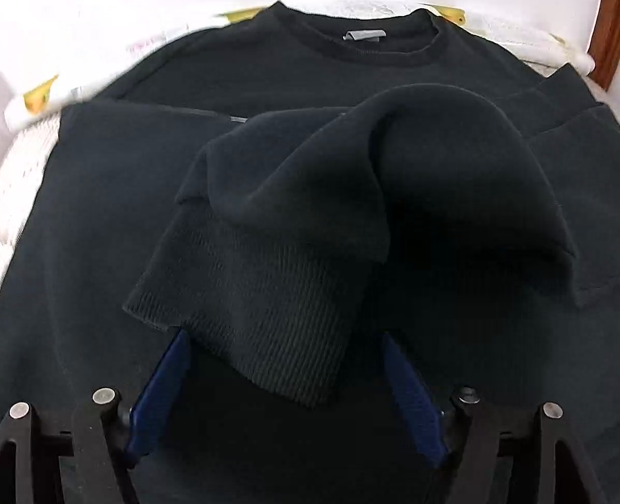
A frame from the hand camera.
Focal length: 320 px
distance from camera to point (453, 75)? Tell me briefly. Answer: In this image, the depth of point (453, 75) is roughly 8.8 inches.
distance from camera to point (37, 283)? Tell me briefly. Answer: In this image, the depth of point (37, 283) is roughly 4.7 inches.
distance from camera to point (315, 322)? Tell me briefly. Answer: In this image, the depth of point (315, 322) is roughly 4.2 inches.
